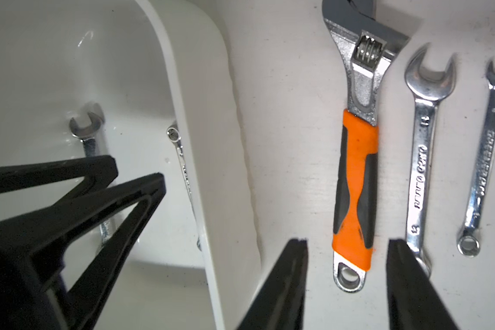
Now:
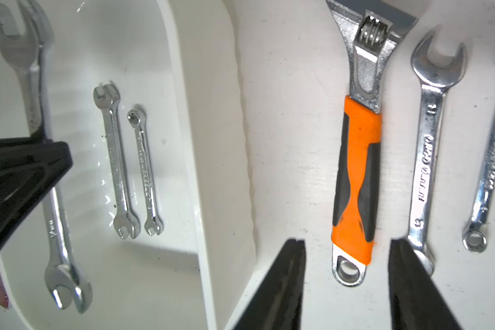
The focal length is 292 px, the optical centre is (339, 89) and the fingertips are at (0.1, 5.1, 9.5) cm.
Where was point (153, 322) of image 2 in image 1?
out of view
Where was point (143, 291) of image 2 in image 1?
[150, 307]
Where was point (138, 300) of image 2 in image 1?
[148, 318]
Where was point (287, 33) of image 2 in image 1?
[288, 51]
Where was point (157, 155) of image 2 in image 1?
[162, 172]
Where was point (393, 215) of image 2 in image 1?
[391, 222]
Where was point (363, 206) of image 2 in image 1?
[362, 214]
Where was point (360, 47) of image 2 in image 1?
[357, 63]
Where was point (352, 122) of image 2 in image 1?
[350, 134]
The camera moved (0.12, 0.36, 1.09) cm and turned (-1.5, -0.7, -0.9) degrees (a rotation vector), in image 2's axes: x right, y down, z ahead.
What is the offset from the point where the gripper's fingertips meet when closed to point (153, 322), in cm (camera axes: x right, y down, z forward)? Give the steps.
Same point in image 1: out of view, so can't triangulate
Depth by eye ≈ 21.6 cm
Right of the camera ≈ -13.8 cm
Down from the camera ≈ 16.2 cm
From the fingertips = (right, down, depth) - fingertips = (-13.8, 16.2, 21.6) - (0.1, 5.1, 9.5) = (-13.9, 11.1, 12.1) cm
Between the fingers? no
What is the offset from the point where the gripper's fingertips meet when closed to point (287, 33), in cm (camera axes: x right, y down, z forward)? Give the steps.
Same point in image 1: (288, 51)
Lens distortion: small, but non-square pixels can throw off triangulation
Depth by eye ≈ 18.3 cm
Right of the camera ≈ -3.2 cm
Down from the camera ≈ -3.3 cm
From the fingertips = (right, down, depth) - fingertips = (-3.2, -3.3, 18.3) - (0.1, 5.1, 9.5) = (-3.3, -8.4, 8.8) cm
Between the fingers? no
